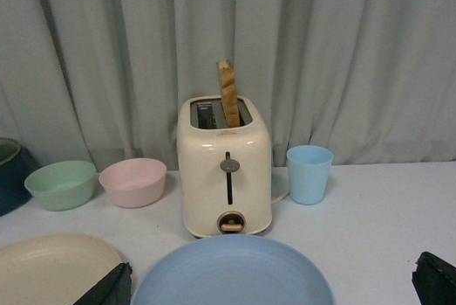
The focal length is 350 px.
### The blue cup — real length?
10.8 cm

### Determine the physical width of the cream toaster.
12.4 cm

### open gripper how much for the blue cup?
6.6 cm

